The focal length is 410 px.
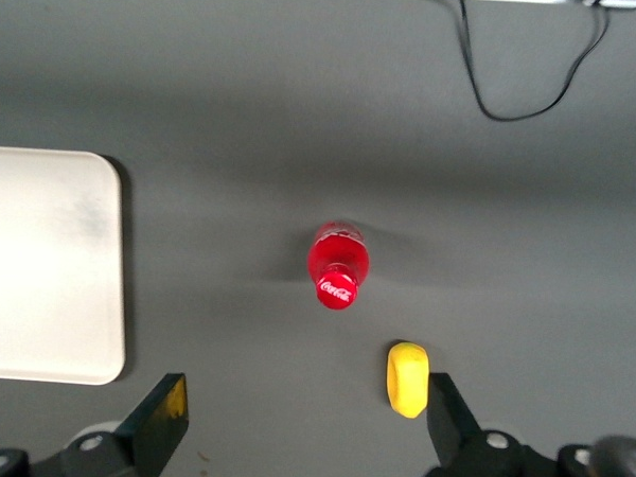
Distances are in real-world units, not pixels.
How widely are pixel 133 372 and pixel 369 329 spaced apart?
28.3 centimetres

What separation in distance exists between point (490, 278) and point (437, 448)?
0.357m

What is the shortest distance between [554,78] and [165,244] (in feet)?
1.466

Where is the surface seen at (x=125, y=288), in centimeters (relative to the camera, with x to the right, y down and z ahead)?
(-21.9, 5.7, 46.8)

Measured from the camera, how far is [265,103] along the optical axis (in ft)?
1.402

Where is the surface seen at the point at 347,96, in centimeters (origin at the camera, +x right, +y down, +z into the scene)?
(3.0, -14.6, 42.2)

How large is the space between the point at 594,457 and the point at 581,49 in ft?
1.467

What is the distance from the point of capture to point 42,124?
444mm

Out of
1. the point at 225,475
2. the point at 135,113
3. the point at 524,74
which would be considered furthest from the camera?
the point at 225,475

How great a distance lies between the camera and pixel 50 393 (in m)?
0.495

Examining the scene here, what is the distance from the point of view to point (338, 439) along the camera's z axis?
48.3cm

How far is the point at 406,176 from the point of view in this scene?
1.413 ft

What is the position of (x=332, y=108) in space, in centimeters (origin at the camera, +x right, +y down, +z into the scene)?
(1.5, -13.5, 42.4)

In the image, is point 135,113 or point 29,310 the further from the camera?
point 29,310

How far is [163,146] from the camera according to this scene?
17.34 inches

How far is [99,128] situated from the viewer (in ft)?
1.448

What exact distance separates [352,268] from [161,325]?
28.4 cm

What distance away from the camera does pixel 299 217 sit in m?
0.444

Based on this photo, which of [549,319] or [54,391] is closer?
[549,319]

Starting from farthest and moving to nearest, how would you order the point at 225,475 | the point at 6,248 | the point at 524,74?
the point at 225,475, the point at 6,248, the point at 524,74

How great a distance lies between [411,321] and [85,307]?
37.4cm

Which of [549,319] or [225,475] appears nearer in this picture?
[549,319]

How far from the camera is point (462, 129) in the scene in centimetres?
42.0
